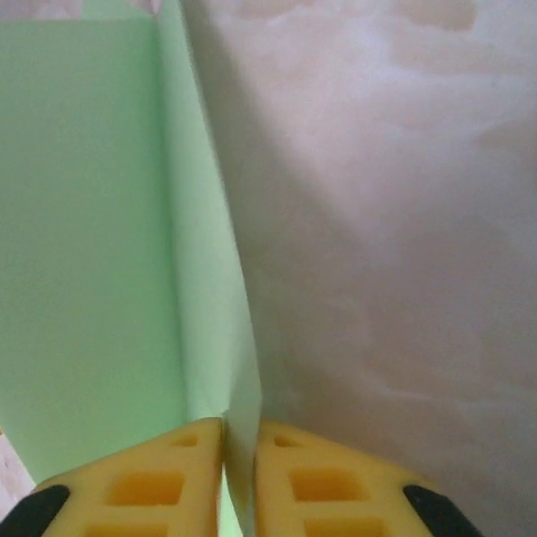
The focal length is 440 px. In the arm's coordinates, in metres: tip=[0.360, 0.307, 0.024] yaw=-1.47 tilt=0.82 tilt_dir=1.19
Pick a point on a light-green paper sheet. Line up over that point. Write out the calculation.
Light-green paper sheet: pixel (53, 213)
Going straight down, the gripper lands at: (237, 440)
Gap right in the image: about -0.033 m
Gap up in the image: about 0.048 m
Image right, in the arm's axes = (cos(yaw), sin(yaw)) = (cos(-1.47), sin(-1.47)) = (0.101, -0.995)
Image up, in the arm's axes = (-sin(yaw), cos(yaw)) = (0.995, 0.101)
Move = gap right * image right + gap up * image up = -0.033 * (0.101, -0.995) + 0.048 * (0.995, 0.101) = (0.044, 0.038) m
Target = tip + move = (0.360, 0.307) + (0.044, 0.038) = (0.404, 0.345) m
Length of the move = sqrt(0.044^2 + 0.038^2) = 0.058 m
Lined up to begin with (within 0.02 m)? 0.058 >= 0.02, so no
